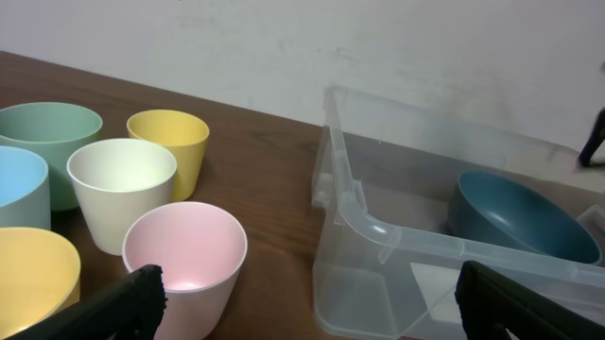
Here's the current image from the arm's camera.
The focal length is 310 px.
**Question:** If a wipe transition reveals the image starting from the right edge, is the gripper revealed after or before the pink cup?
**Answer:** Before

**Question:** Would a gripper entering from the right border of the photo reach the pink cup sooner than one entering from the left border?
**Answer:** No

